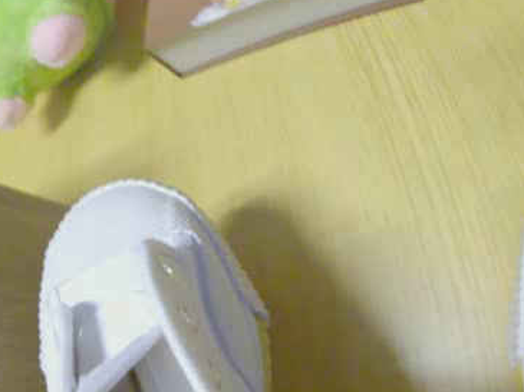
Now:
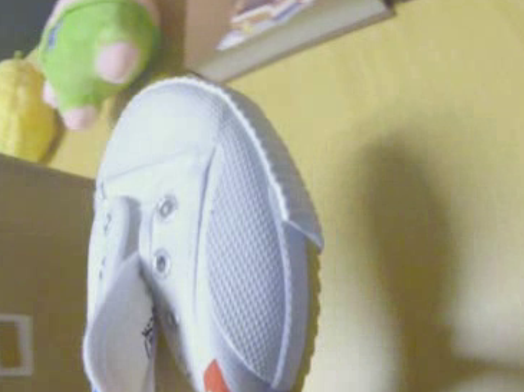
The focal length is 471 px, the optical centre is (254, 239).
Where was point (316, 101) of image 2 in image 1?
[317, 94]
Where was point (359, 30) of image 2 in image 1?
[374, 15]
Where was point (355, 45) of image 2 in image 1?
[368, 31]
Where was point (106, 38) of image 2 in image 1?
[48, 10]
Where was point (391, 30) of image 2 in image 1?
[415, 17]
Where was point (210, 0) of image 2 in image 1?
out of view
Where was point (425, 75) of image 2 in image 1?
[464, 69]
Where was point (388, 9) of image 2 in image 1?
out of view
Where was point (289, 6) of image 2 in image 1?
out of view
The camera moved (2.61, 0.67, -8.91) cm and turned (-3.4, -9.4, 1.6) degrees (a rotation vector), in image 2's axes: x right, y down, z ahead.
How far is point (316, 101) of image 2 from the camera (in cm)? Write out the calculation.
Match in image 1: (317, 94)
Lens distortion: too large to triangulate
Estimated depth ≈ 31.9 cm
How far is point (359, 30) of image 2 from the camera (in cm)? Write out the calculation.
Match in image 1: (374, 15)
Lens distortion: too large to triangulate
Estimated depth ≈ 30.3 cm
